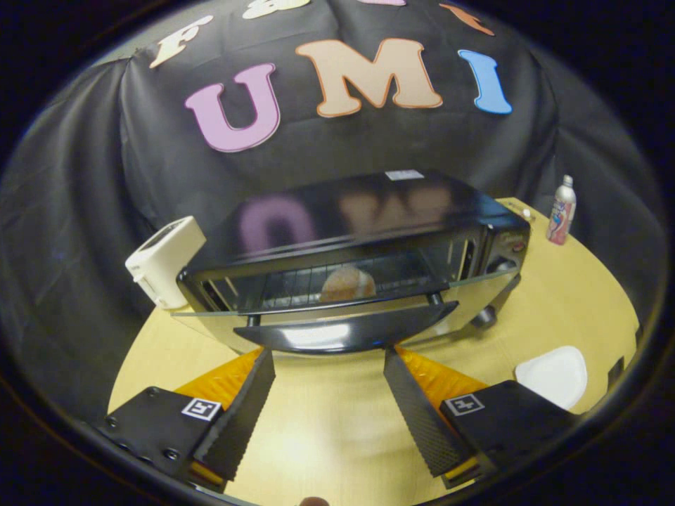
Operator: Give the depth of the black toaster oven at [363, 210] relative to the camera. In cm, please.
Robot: It's about 21.5 cm away.
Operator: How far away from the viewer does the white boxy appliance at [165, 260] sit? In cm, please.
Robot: Its depth is about 37.8 cm.
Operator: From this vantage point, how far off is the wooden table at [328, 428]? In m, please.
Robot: It's roughly 0.188 m from the lens.
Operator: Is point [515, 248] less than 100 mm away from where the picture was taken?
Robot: No
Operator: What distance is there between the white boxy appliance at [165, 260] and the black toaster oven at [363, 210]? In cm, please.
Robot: Roughly 41.6 cm.
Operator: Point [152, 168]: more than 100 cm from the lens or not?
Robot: No
